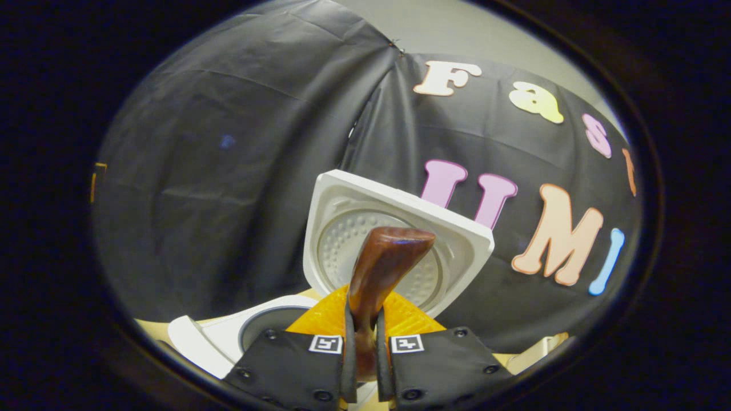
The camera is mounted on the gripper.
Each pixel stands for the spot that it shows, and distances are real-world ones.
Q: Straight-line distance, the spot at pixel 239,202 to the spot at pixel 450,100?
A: 90.7 cm
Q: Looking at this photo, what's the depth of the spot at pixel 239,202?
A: 58.0 cm
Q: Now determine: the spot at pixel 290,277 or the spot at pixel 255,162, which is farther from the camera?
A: the spot at pixel 290,277
